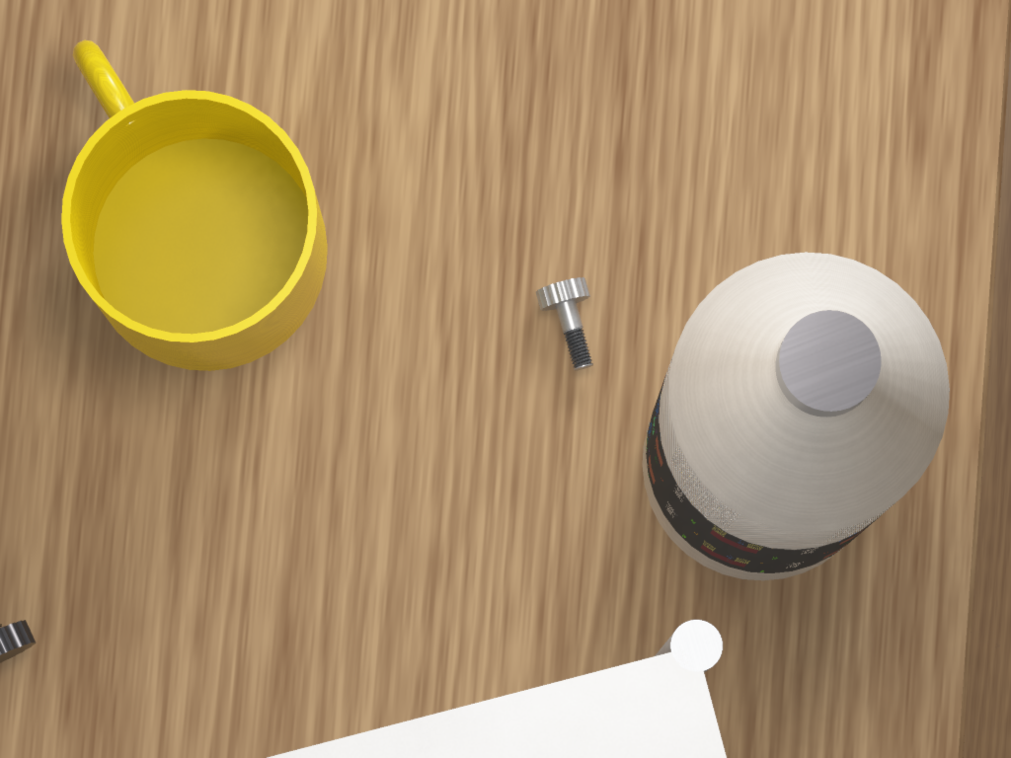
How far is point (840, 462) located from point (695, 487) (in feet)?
0.247

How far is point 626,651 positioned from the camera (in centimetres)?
144.9

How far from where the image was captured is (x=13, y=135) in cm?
147.2

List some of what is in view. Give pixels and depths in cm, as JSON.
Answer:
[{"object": "bolt", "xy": [569, 316], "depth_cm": 145.0}, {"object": "bottle", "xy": [793, 415], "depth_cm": 117.3}]

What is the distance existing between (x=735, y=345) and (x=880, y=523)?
27.5 cm

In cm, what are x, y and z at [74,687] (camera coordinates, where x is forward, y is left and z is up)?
(144.7, 15.9, -11.4)

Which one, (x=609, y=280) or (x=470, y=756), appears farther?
(x=609, y=280)

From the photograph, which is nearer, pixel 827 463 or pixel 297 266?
pixel 827 463

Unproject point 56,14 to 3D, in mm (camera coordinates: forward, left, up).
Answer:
(1477, 169, 138)

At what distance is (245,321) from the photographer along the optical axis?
4.523ft

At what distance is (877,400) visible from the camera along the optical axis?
3.865 feet

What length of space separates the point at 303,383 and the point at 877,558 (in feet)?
0.732

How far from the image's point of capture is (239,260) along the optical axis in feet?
4.797

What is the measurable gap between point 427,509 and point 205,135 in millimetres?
162

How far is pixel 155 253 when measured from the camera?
1.462m

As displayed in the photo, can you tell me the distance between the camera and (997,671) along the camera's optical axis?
7.166 ft

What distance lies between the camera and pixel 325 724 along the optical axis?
1446 mm

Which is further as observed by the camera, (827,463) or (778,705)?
(778,705)
